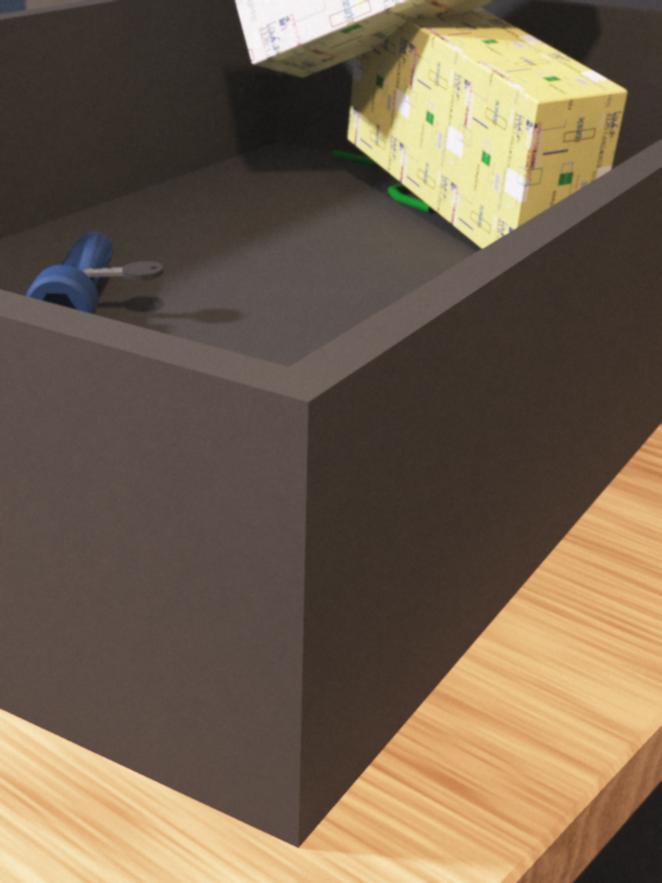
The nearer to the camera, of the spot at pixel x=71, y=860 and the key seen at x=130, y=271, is the spot at pixel x=71, y=860.
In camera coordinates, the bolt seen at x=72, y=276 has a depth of 575mm.
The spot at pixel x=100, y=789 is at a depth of 325mm.
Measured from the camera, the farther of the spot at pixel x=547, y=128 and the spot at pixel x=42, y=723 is the spot at pixel x=547, y=128.
